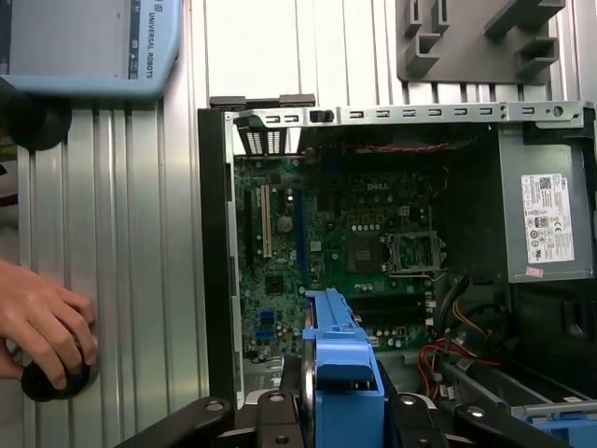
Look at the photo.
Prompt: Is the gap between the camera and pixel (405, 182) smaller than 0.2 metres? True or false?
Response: false

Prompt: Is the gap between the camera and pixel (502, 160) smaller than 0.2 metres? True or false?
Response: false

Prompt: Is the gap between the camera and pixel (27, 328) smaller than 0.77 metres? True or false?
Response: true

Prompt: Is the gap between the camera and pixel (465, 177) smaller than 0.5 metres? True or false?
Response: true

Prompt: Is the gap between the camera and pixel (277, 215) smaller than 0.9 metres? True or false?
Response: true

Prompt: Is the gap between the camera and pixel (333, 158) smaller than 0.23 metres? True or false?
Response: false

